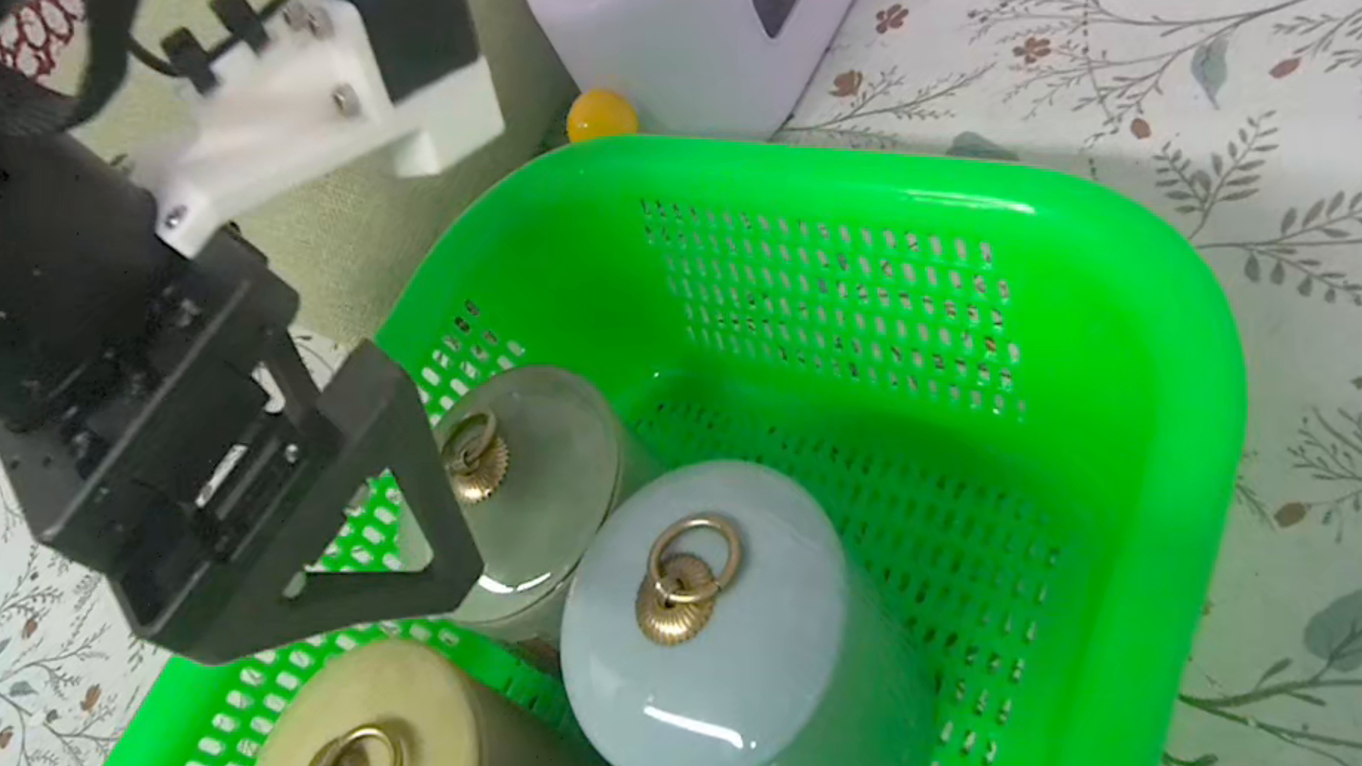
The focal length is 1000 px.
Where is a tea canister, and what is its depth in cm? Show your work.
Location: (747, 683)
Edges: (606, 760), (871, 588)
Size in pixels = √((871 − 606)² + (760 − 588)²) = 316 px
True size ≈ 7.6 cm
Distance = focal length × true size / size in pixels = 1000 × 7.6 / 316 = 24.1 cm
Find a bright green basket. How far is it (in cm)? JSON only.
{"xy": [955, 337], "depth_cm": 31.3}
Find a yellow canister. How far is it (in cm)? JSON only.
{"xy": [400, 763], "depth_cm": 25.8}
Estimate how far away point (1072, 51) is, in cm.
41.5
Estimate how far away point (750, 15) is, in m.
0.43
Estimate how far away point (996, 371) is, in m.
0.31
